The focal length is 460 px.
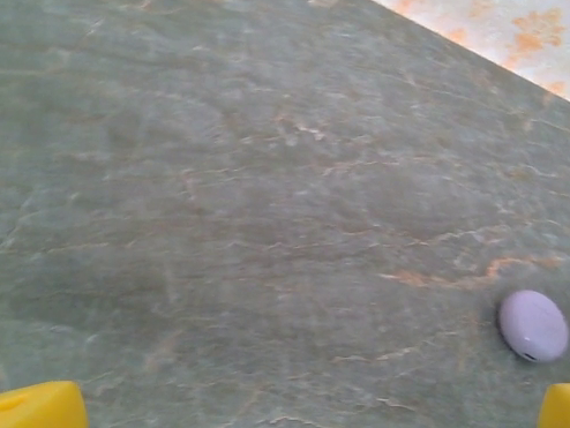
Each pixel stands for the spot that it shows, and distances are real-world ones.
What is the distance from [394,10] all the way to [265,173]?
28.3 centimetres

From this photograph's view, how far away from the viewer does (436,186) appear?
0.354 metres

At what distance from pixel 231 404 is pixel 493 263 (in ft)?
0.727

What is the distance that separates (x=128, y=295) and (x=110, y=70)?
15.7 cm

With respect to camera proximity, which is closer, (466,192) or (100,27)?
(100,27)

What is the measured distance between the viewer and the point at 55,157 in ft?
0.848

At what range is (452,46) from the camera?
0.481 metres

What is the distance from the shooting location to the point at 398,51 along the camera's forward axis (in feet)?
1.437

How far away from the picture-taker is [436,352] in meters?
0.273

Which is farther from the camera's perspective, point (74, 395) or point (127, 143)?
point (127, 143)

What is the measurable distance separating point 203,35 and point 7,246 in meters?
0.212

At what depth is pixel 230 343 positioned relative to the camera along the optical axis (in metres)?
0.235

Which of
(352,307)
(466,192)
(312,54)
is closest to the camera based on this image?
(352,307)

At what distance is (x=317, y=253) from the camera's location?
0.283 metres

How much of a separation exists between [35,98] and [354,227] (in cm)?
21.0

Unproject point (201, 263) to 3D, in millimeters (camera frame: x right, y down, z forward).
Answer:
(-46, 28, 253)

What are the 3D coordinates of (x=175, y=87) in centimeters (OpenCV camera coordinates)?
(-7.4, -8.6, 31.6)

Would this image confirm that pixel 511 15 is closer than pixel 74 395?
No

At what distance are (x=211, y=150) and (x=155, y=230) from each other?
7.0 centimetres

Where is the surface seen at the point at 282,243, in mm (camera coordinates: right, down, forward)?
(-1, 19, 278)

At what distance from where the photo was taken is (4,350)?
0.201 metres

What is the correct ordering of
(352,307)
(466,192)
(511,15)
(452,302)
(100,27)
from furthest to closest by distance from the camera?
(511,15) → (466,192) → (100,27) → (452,302) → (352,307)

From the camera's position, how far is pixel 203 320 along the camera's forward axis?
23.7 centimetres
